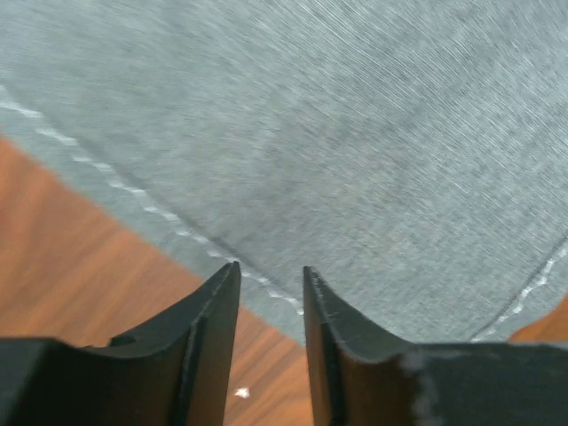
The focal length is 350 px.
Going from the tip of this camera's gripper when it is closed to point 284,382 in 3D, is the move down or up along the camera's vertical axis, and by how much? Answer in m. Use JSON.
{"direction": "down", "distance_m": 0.088}

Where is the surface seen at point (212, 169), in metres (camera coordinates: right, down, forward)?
(-0.044, -0.027, 0.197)

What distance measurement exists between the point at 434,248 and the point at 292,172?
101mm

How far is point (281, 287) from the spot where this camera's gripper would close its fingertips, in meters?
0.071

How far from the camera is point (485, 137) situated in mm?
201

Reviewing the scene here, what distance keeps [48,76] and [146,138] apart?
0.191 ft

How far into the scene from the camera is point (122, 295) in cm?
21.2

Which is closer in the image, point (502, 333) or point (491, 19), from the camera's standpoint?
point (491, 19)

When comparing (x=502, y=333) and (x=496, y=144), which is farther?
(x=502, y=333)

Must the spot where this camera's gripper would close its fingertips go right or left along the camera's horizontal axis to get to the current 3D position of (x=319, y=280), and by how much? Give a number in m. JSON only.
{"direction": "right", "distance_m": 0.018}

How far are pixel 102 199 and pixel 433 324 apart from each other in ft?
0.727

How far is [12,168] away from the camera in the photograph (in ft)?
0.626

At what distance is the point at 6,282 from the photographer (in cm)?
20.6

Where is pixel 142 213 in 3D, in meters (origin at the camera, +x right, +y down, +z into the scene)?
(-0.086, -0.001, 0.201)

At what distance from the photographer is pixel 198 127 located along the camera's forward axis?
19.1cm

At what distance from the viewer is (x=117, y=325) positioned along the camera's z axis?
0.217 m

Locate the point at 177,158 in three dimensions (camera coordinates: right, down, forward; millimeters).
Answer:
(-63, -32, 194)

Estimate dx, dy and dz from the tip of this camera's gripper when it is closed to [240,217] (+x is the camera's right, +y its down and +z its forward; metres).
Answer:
(-0.021, -0.023, 0.056)

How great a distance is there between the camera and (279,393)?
0.235 meters

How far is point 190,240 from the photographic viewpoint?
0.206 metres

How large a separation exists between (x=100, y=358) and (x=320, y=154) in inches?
6.70

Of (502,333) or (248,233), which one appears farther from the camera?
(502,333)

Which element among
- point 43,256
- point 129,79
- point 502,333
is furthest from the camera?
point 502,333

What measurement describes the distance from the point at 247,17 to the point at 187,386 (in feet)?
0.581

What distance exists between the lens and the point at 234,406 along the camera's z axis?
23.6cm

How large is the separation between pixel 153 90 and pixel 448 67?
0.162m

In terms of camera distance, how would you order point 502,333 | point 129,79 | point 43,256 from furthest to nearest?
point 502,333, point 43,256, point 129,79
